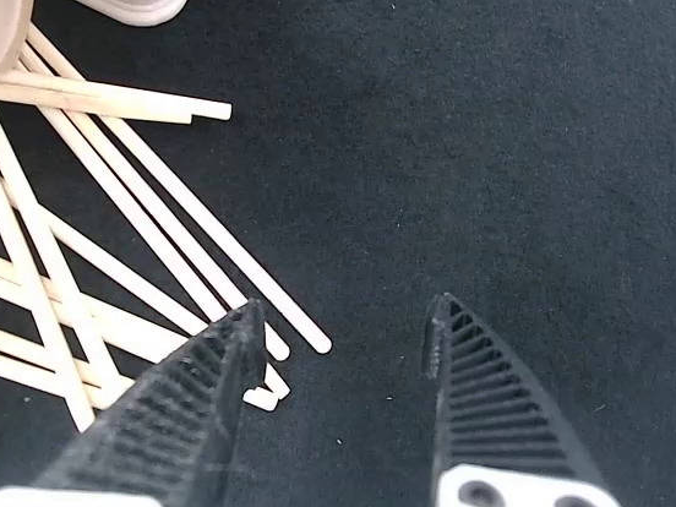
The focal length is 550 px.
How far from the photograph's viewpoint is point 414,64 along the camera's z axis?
0.233 m

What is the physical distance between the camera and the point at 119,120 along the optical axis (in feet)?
0.652

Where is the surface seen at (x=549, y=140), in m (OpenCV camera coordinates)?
(0.090, -0.048, 0.237)

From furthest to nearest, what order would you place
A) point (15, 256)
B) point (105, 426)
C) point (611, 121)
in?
point (611, 121) > point (15, 256) > point (105, 426)

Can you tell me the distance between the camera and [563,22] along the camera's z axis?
25.7cm

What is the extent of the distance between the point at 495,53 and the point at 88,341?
20.0cm

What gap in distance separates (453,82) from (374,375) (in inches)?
5.02

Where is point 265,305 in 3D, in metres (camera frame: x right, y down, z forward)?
(-0.026, 0.018, 0.193)

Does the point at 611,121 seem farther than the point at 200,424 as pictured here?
Yes

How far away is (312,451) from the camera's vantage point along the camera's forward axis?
0.183 m

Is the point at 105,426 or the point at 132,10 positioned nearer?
the point at 105,426

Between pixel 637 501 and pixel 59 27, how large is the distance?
10.80 inches

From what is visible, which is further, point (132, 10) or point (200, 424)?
point (132, 10)

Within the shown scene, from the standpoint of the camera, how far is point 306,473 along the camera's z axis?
18.1 centimetres

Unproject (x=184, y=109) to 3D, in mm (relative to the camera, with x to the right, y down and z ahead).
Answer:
(-57, -53, 203)

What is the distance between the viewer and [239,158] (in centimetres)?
20.6

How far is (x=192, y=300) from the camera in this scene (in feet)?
0.618

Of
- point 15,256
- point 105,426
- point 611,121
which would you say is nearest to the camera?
point 105,426

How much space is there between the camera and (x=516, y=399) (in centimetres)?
10.1

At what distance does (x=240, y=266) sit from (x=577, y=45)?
0.185 metres

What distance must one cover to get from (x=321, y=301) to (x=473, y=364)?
0.093m

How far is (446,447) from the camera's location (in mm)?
92

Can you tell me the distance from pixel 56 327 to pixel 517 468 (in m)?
0.145
